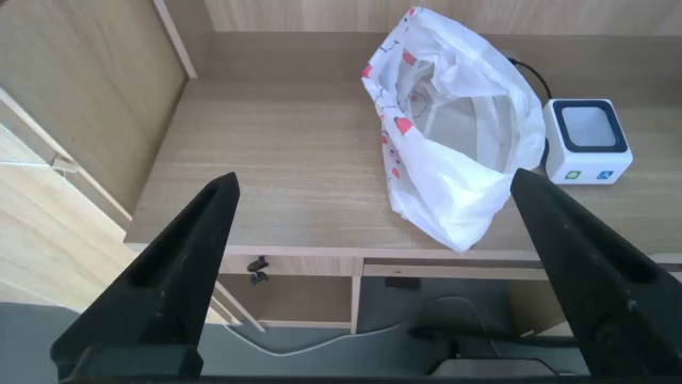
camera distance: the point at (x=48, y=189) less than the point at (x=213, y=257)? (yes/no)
no
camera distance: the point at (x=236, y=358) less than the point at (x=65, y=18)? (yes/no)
no
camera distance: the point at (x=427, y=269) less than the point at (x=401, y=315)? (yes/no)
yes
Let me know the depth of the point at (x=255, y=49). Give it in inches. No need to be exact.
26 in
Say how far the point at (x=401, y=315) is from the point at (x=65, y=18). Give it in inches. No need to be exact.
39 in
